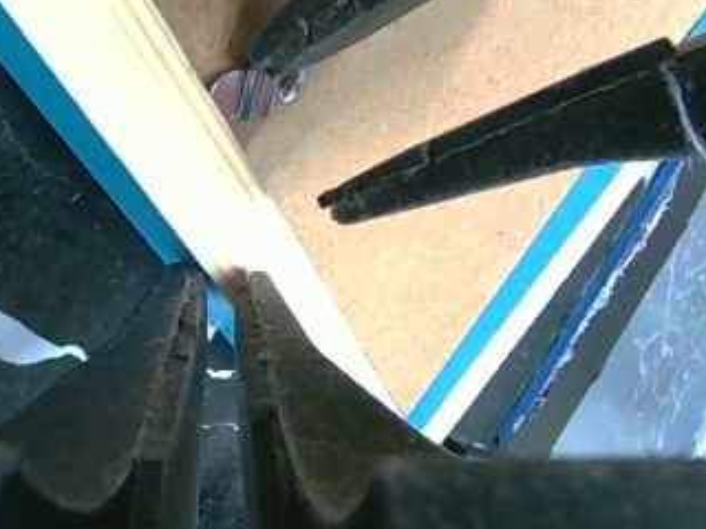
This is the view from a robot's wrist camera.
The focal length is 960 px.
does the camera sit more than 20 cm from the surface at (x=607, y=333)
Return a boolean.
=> True
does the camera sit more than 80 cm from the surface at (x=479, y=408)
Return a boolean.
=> False
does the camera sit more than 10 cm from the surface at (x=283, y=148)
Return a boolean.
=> True
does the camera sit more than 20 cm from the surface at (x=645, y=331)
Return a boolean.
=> True
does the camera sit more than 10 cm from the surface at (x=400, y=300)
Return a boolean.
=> True
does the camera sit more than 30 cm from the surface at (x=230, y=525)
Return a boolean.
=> False
